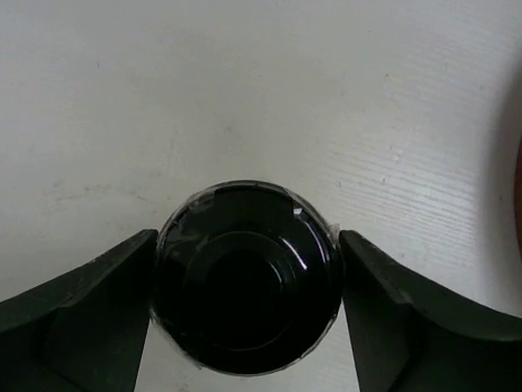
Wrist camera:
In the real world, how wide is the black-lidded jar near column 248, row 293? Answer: 5.5 cm
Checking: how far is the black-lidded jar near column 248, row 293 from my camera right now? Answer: 11.9 cm
